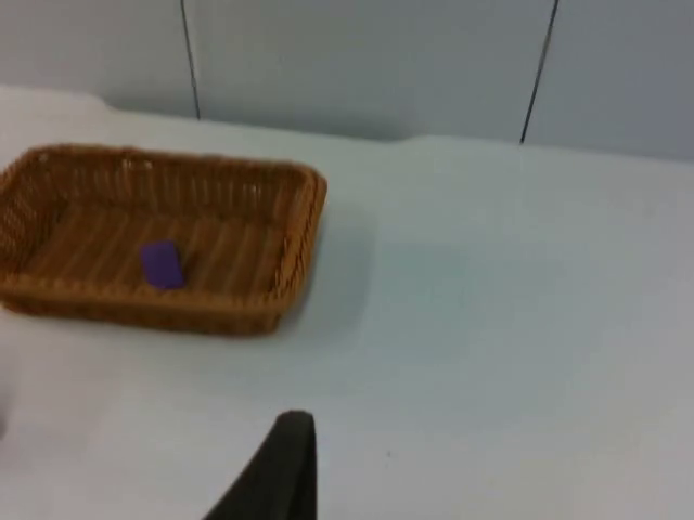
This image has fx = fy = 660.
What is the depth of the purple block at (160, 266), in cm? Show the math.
True size ≈ 3.3 cm
Endpoints: (142, 270), (181, 262)
Size in pixels = √((181 − 142)² + (270 − 262)²) = 40 px
Distance = focal length × true size ÷ size in pixels = 660 × 3.3 ÷ 40 = 54.5 cm
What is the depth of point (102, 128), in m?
0.780
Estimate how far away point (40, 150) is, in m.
0.631
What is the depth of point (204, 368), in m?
0.510
